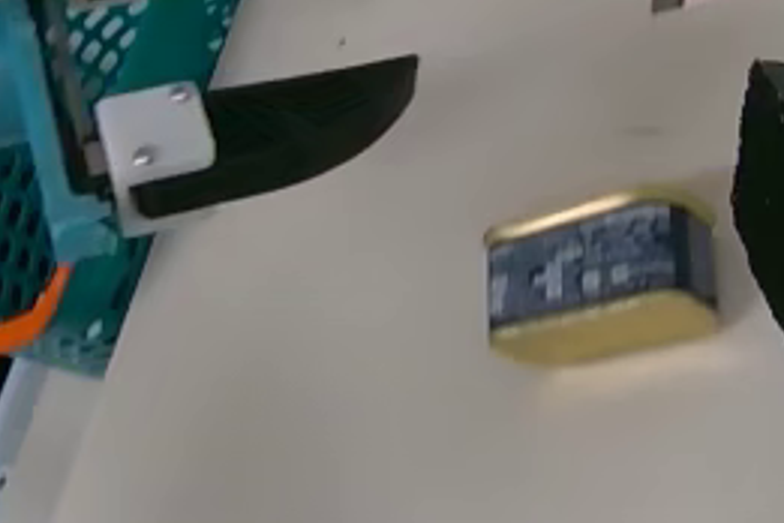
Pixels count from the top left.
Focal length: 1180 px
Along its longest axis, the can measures 97 mm.
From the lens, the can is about 478 mm away.
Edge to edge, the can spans 68 mm.
